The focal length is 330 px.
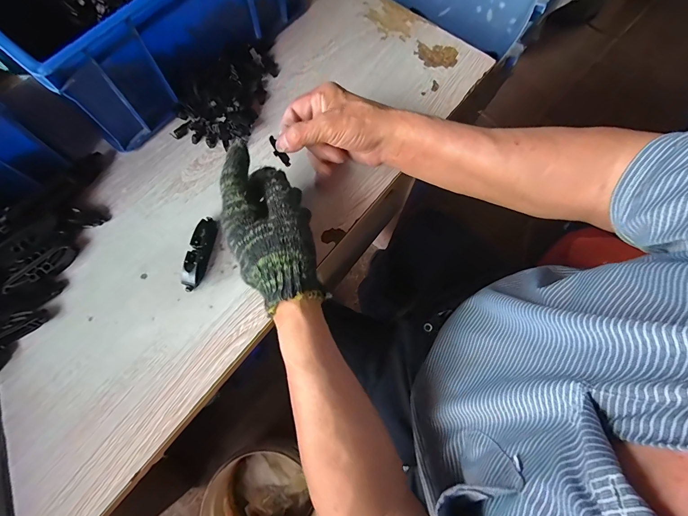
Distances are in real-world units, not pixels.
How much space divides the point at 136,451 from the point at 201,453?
665 mm

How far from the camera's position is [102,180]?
0.392m

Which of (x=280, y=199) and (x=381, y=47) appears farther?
(x=381, y=47)

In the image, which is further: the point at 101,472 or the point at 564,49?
the point at 564,49

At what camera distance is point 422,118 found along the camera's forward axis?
0.330 meters

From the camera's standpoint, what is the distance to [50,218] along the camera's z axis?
1.160 ft

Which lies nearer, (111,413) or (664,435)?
(664,435)

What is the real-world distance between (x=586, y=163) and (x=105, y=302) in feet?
1.620

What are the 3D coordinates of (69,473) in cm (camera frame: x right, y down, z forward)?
(-25.1, 19.7, 30.6)

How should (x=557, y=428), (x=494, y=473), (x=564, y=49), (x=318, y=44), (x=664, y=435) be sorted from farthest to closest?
(x=564, y=49) → (x=318, y=44) → (x=494, y=473) → (x=557, y=428) → (x=664, y=435)

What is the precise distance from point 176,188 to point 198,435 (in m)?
0.763

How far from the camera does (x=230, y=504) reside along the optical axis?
0.863 m

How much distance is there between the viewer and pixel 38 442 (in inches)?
12.21

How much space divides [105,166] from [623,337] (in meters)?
0.536

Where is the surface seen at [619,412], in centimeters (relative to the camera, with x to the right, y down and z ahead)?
(16.1, 9.0, 19.6)

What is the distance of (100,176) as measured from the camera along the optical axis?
39.8 cm

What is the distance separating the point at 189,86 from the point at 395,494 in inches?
19.15

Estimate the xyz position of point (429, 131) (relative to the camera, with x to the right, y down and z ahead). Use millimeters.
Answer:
(83, -124, 328)

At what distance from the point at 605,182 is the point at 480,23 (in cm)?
65.9

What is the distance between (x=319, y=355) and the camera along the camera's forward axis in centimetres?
30.0

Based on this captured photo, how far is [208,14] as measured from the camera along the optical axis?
396 mm

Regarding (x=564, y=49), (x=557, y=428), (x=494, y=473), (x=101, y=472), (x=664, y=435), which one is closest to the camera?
(x=664, y=435)

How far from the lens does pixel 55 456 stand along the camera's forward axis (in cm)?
30.8
